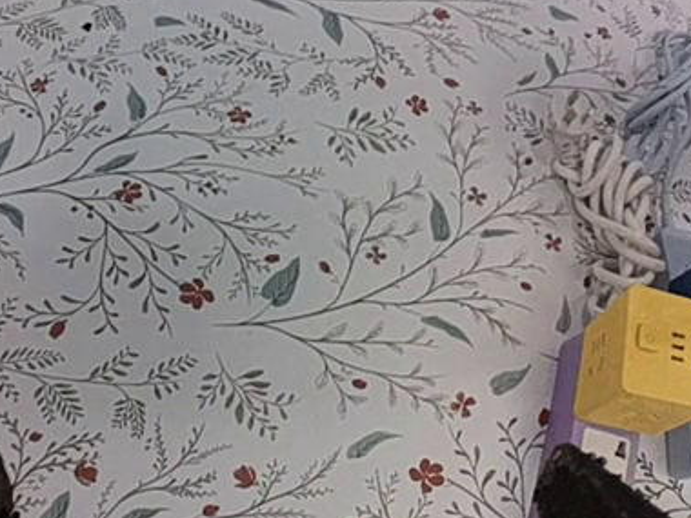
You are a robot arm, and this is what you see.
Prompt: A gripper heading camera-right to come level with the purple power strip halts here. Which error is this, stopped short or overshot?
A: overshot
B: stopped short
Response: B

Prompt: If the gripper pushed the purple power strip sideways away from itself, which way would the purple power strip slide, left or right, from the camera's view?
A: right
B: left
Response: A

